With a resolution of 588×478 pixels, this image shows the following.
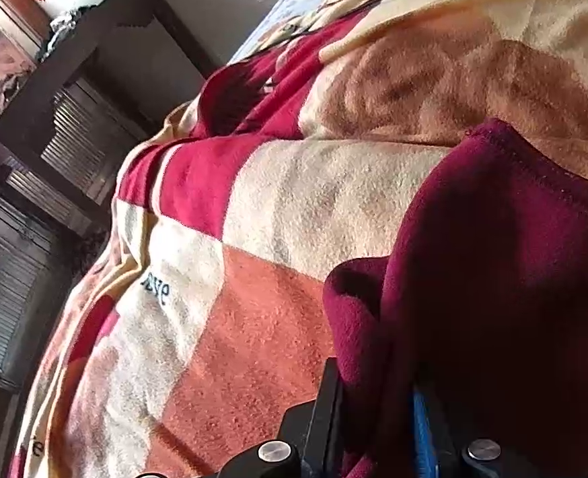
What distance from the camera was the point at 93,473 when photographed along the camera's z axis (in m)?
0.265

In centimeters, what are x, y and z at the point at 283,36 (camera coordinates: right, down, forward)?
(-2.1, -25.3, 47.9)

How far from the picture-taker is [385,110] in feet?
0.827

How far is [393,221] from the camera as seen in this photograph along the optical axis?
0.186 metres

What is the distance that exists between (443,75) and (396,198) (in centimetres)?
10.4

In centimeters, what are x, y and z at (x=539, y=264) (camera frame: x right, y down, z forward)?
(7.5, 0.7, 11.1)

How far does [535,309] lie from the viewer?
0.112 meters

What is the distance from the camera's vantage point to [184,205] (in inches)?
12.86

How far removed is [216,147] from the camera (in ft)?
1.010

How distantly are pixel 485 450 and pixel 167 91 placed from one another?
2.141 m

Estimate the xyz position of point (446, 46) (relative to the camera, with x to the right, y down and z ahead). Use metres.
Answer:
(0.093, -0.126, 0.234)

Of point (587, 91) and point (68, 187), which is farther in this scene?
point (68, 187)

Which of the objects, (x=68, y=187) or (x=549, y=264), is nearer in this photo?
(x=549, y=264)

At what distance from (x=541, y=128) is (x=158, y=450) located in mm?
312

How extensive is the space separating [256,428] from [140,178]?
0.267 meters

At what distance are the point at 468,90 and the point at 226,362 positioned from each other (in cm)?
22.1

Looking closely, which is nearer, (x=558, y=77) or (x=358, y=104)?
(x=558, y=77)

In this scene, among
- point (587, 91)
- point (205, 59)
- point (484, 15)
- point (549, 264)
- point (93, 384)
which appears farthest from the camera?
point (205, 59)

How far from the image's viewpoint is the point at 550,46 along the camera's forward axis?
198mm

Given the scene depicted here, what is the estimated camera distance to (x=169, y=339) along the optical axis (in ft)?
0.924

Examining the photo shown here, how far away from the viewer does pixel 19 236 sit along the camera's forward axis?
1.884 m

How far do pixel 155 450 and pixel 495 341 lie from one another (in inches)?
9.09

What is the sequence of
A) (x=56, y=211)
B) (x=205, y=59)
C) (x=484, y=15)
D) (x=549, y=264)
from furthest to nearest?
(x=56, y=211), (x=205, y=59), (x=484, y=15), (x=549, y=264)
